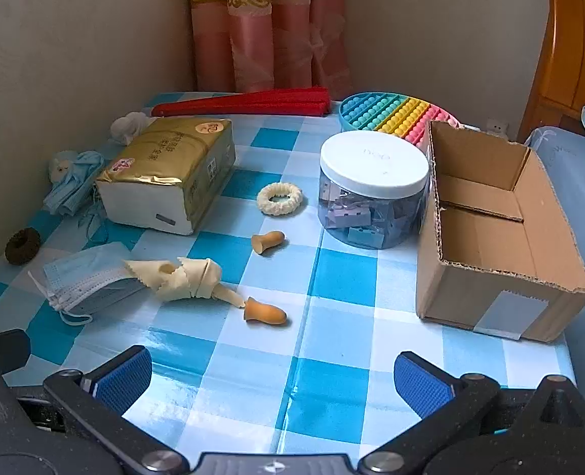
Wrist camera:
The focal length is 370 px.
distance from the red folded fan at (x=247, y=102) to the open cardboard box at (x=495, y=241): 15.9 inches
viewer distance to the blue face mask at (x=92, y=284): 10.3 inches
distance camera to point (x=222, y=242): 13.5 inches
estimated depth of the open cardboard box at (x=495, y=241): 13.8 inches
